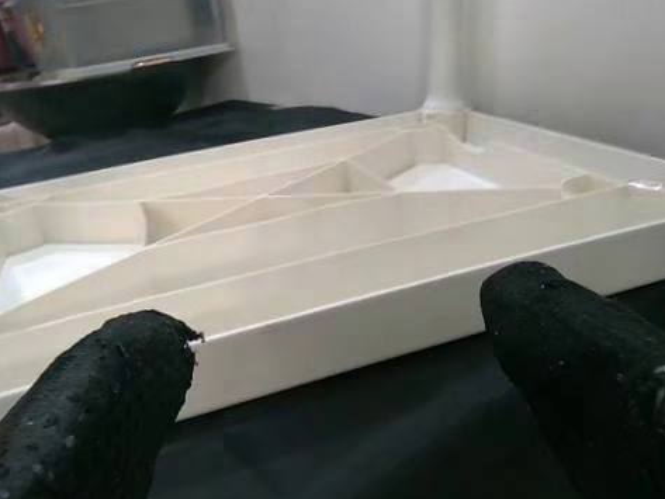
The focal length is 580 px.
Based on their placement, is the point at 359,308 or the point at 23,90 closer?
the point at 359,308

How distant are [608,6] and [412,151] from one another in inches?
7.69

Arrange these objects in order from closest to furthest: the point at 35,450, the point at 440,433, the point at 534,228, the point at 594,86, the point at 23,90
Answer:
1. the point at 35,450
2. the point at 440,433
3. the point at 534,228
4. the point at 594,86
5. the point at 23,90

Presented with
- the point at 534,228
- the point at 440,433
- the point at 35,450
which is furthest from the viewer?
the point at 534,228

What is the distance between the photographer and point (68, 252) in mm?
412

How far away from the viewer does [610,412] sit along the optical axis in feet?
0.224

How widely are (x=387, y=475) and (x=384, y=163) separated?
1.069 feet

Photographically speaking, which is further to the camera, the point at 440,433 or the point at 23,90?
the point at 23,90

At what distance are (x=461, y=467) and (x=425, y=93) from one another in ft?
1.707

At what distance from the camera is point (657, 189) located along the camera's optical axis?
0.313 meters

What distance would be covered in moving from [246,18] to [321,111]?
9.09 inches

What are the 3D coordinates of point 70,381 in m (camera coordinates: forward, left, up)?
(0.070, 0.032, -0.016)

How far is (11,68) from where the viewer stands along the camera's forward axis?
3.758 feet

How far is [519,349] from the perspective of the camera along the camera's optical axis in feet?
0.296

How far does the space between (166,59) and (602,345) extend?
88.4 cm

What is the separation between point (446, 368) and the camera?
24.9cm

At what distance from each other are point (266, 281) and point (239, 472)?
8.7 centimetres

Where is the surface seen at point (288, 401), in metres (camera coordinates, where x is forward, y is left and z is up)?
(0.242, 0.018, -0.065)

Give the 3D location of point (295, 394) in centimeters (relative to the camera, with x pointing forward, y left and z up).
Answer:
(24.5, 1.5, -6.2)

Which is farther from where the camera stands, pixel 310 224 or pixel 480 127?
pixel 480 127

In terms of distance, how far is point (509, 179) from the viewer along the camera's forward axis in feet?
1.500

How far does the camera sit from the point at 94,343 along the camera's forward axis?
80mm

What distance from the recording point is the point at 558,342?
0.260 feet
